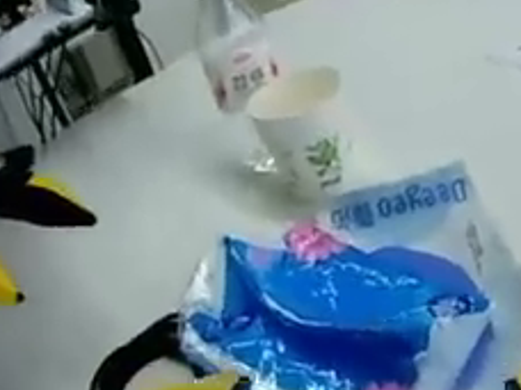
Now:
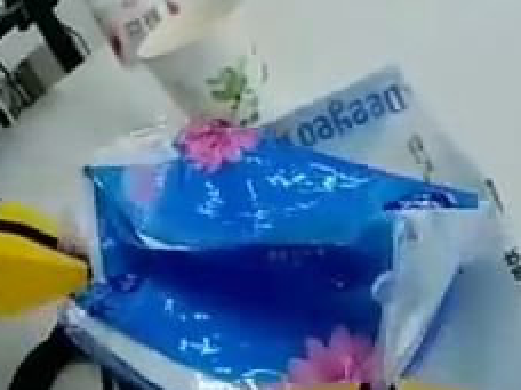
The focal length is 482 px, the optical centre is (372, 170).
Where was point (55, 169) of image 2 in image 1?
[124, 181]
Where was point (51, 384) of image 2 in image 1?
[133, 379]
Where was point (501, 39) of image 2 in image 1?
out of view
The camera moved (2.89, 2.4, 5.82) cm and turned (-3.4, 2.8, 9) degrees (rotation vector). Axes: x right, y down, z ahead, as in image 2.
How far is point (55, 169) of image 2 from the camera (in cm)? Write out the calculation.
Match in image 1: (124, 181)
Lens distortion: too large to triangulate
Depth by eye ≈ 36.3 cm
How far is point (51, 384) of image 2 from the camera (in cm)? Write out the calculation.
Match in image 1: (133, 379)
Lens distortion: too large to triangulate
Depth by eye ≈ 18.8 cm
